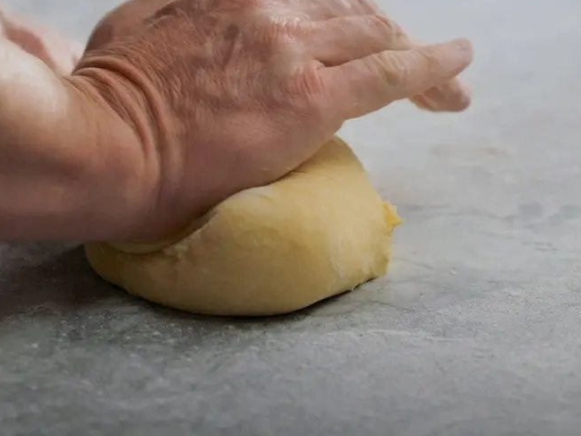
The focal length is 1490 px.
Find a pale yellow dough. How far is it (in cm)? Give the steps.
Position in the image: (267, 245)
Opposite edges: (105, 278), (393, 209)
Apparent size = √((393 − 105)² + (278 − 209)²) = 296 px
Real size ≈ 13.5 cm
Distance from the camera = focal length × real size / apparent size = 1490 × 13.5 / 296 = 68.0 cm
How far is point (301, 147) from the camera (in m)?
0.70
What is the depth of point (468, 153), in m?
0.86
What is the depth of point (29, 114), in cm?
62.9
